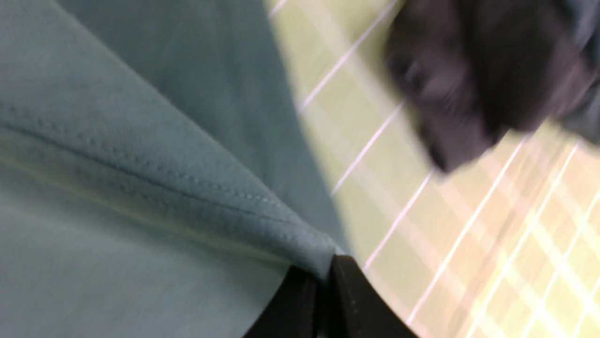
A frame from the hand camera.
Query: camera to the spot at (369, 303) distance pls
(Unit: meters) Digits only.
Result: 0.087
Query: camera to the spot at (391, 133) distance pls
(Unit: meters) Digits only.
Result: 0.276
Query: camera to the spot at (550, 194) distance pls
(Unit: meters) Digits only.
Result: 0.342
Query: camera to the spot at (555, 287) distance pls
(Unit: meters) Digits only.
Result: 0.343
